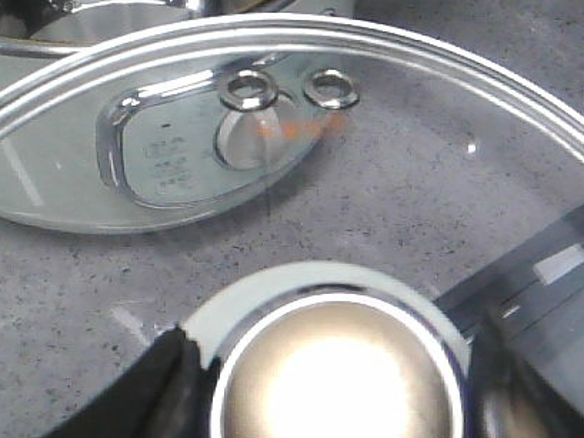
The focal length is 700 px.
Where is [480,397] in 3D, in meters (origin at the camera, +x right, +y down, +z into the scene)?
(0.030, 0.028, 0.108)

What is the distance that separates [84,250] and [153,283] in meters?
0.040

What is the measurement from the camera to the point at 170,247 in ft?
1.219

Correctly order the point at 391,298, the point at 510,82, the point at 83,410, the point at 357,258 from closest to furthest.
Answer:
1. the point at 83,410
2. the point at 391,298
3. the point at 510,82
4. the point at 357,258

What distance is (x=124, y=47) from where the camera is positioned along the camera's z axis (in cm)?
24.5

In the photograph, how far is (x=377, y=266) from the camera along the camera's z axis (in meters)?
0.370

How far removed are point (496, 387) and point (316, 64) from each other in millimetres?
222

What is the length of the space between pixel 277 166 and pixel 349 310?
0.218 meters

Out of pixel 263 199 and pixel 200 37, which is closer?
pixel 200 37

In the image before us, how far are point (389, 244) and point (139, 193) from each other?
5.47 inches

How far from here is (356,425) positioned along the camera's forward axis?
0.115 meters

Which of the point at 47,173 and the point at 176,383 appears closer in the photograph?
the point at 176,383

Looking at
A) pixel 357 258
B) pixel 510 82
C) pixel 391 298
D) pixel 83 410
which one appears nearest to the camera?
pixel 83 410

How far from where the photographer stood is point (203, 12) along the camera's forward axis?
0.433 metres

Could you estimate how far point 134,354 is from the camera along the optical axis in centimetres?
33.8

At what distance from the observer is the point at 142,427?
0.298 ft

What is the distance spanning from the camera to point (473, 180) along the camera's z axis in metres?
0.406

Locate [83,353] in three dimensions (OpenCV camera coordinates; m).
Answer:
(-0.097, 0.063, 0.337)

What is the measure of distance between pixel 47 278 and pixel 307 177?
14.6cm

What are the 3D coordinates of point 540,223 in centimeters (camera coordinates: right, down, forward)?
(14.2, 0.2, 39.1)

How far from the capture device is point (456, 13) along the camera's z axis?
48.7cm

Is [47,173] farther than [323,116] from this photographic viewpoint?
No
